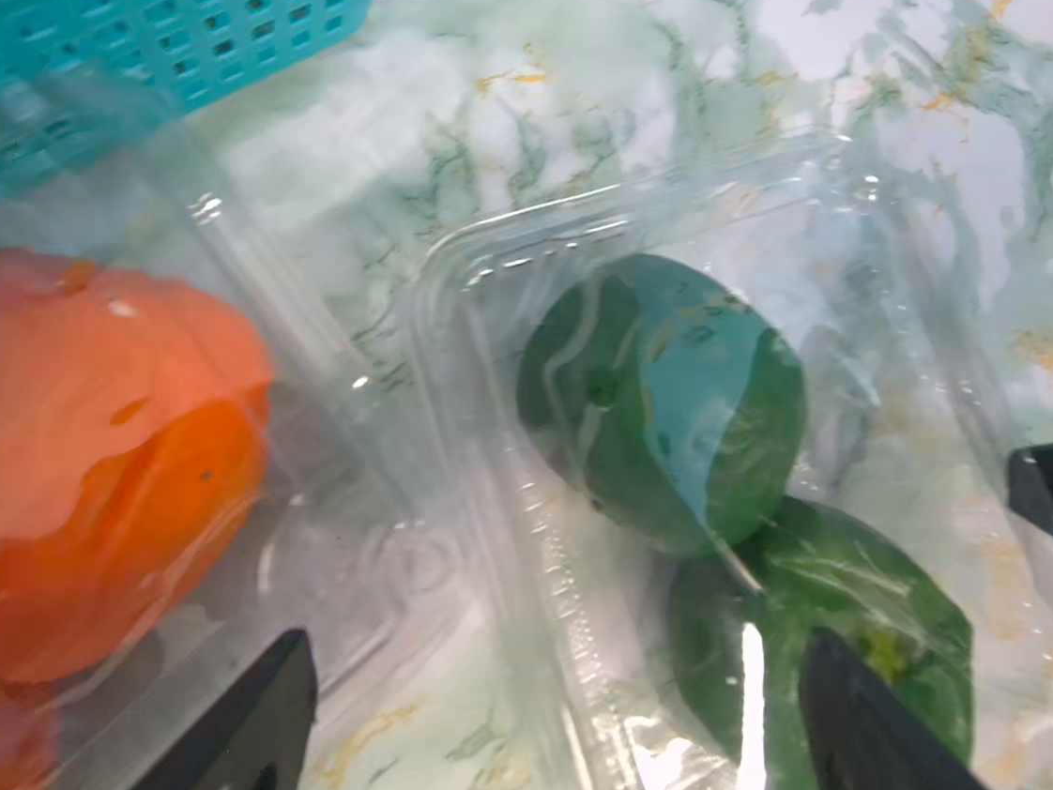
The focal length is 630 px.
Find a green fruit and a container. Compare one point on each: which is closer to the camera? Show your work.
Green fruit: pixel (656, 381), depth ≈ 14.4 cm
Container: pixel (800, 233), depth ≈ 23.6 cm
Compare the depths: 14.4 < 23.6
Closer: green fruit
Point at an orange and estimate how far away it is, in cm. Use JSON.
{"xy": [23, 475], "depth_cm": 10.5}
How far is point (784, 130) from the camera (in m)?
0.246
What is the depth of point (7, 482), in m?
0.104
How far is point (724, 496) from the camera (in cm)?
14.1
